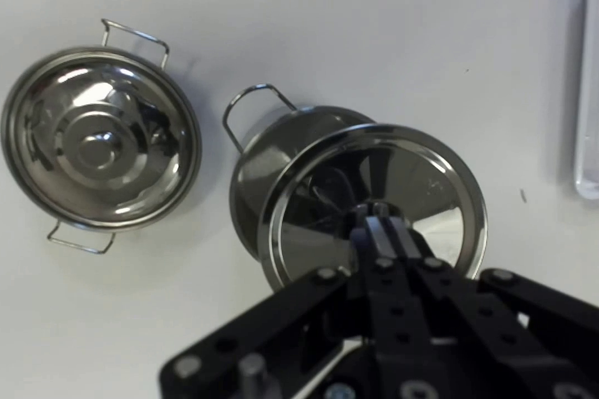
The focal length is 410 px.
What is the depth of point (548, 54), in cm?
27.6
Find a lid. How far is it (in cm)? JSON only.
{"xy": [101, 140], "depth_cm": 21.4}
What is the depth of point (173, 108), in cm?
22.4
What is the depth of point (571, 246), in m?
0.327
